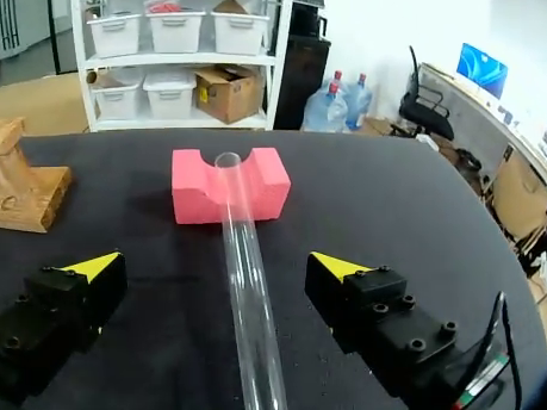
Q: Who's closer to the camera, the point at 249,87 or the point at 51,200?
A: the point at 51,200
Q: Work out which of the point at 148,193 and the point at 143,19 is closer to the camera.
A: the point at 148,193
Q: Could you estimate how far the point at 334,166 is from the camera?
A: approximately 10.6 inches
Q: What distance is the point at 430,88 from the camera at?
A: approximately 70.6 inches
